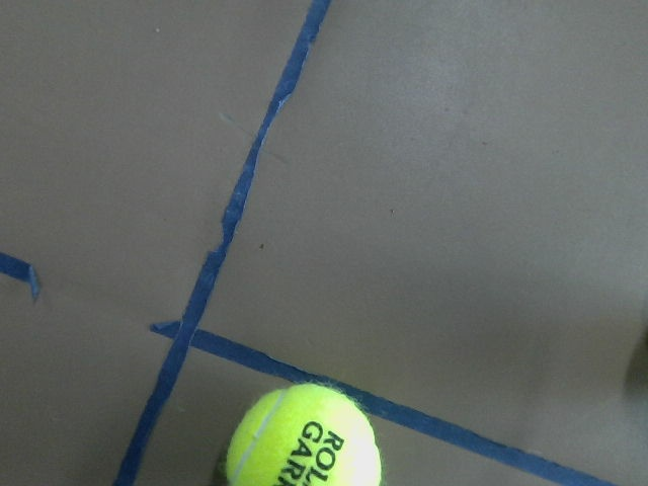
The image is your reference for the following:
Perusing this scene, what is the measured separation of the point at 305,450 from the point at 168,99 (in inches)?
7.79

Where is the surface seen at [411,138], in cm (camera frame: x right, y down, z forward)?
(4.9, -5.9, 26.5)

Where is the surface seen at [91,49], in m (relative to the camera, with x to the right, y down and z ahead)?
(-0.133, -0.110, 0.267)

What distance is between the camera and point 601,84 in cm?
27.1

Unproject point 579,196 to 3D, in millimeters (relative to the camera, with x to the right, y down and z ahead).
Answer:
(144, -25, 264)

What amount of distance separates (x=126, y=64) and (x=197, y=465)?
0.223 meters

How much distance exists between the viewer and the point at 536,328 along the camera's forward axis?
25.6cm

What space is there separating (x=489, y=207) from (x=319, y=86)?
4.64 inches

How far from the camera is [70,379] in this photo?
24.7 centimetres

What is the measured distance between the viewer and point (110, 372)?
0.812ft

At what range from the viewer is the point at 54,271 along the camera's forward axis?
0.252 metres

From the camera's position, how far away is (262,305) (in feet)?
0.830

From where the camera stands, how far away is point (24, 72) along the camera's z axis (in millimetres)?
264

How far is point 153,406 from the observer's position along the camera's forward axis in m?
0.246

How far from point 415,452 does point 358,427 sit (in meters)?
0.065

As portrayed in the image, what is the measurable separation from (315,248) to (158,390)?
0.112 m

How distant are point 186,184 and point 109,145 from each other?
4.9cm

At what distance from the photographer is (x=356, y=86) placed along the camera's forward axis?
26.8 centimetres
